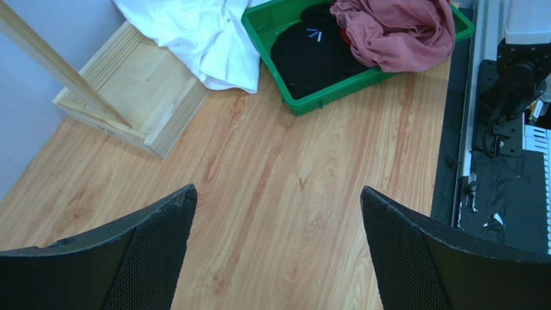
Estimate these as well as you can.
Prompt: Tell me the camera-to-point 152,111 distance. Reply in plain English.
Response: Depth: 0.54 m.

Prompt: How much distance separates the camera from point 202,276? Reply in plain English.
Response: Looks like 0.42 m.

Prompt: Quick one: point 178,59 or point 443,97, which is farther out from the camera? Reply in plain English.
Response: Point 178,59 sits farther back.

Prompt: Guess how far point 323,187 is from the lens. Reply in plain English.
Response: About 0.46 m.

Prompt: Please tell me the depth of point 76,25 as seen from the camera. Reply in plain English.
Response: Around 0.54 m.

